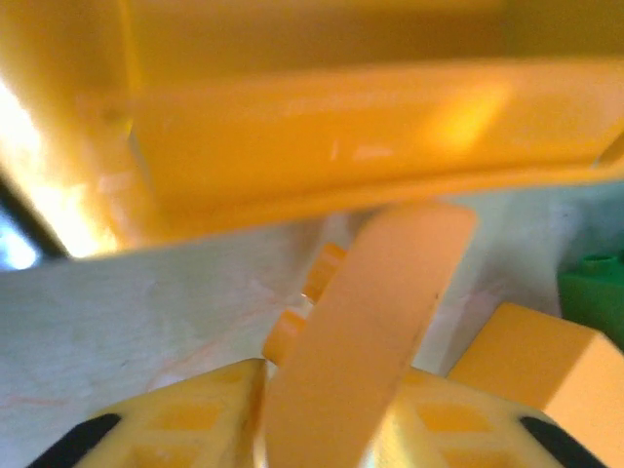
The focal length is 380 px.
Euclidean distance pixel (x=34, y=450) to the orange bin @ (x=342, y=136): 103 millimetres.
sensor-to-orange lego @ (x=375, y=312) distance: 68 millimetres.
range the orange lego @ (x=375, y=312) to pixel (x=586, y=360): 55 millimetres.
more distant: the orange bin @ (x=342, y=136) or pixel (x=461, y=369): Pixel (x=461, y=369).
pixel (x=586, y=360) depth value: 85 millimetres.
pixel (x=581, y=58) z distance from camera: 91 millimetres.
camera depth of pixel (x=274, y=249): 100 millimetres.
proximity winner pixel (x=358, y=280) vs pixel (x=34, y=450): Pixel (x=358, y=280).
